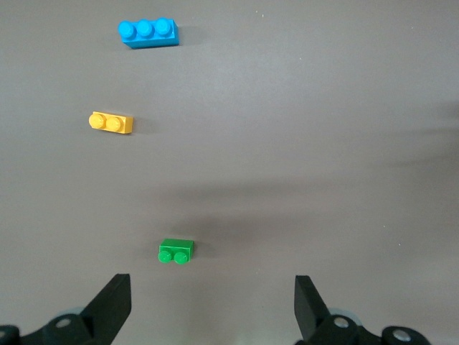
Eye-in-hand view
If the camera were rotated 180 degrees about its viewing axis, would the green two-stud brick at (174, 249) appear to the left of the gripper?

No

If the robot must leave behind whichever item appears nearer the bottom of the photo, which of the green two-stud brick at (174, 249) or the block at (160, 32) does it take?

The block

